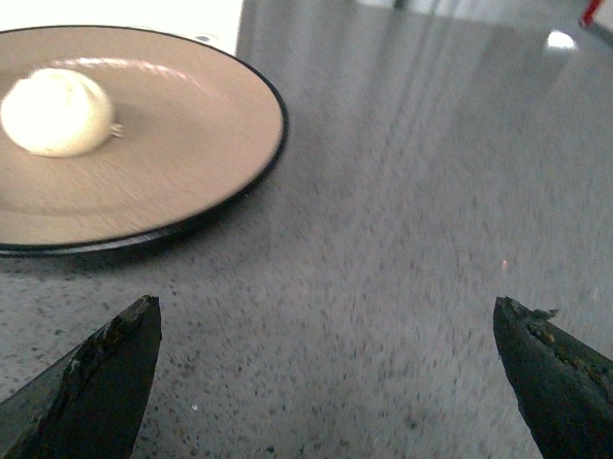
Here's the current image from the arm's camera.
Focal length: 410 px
[request] Please report the left/right offset of the plate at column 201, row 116 from the gripper. (Unit: millimetres)
[reply] 63 mm left
[request] how far is the plate in front of gripper along the direction its pointing
(Unit: millimetres)
[reply] 196 mm
